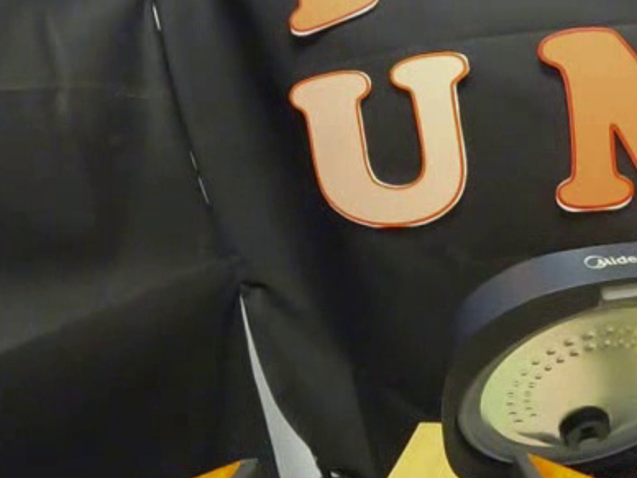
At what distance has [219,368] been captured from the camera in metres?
1.024

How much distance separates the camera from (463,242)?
2.816ft

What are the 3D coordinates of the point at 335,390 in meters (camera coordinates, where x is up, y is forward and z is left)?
(-0.382, 1.126, -0.034)

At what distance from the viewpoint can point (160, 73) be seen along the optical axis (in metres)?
1.031

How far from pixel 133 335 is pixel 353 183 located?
0.485m

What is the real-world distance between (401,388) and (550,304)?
82.7cm

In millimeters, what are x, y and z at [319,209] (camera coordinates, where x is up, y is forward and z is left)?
(66, 1028, -1)

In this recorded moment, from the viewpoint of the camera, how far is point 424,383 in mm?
997

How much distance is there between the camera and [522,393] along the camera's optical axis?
34.9 centimetres

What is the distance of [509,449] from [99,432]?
0.612 m

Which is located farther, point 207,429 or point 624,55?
point 207,429

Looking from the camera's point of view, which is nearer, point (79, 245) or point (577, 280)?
point (577, 280)

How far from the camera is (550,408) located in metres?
0.358

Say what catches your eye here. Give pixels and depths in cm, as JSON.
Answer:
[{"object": "open rice cooker", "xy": [593, 375], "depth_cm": 33.2}]

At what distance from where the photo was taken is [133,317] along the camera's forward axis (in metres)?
0.803

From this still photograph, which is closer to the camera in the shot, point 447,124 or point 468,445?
point 468,445

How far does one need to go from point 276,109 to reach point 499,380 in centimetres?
80.6

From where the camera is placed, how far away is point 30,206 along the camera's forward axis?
672 millimetres
